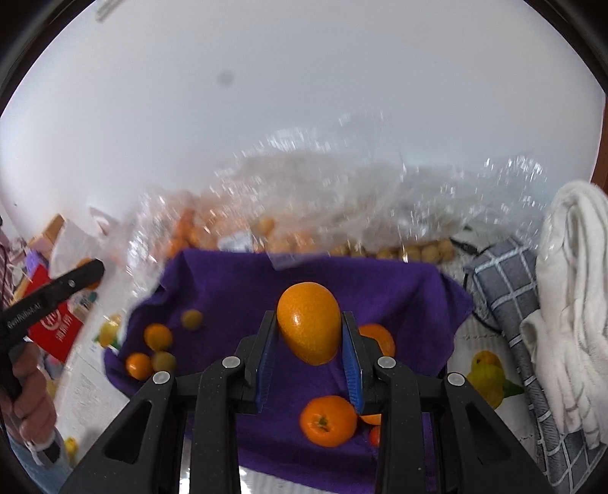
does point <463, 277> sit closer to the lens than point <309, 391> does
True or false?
false

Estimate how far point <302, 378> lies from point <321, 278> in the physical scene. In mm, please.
105 mm

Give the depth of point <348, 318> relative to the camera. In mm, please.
107 mm

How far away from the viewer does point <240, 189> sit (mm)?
295 mm

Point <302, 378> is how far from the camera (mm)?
190 mm

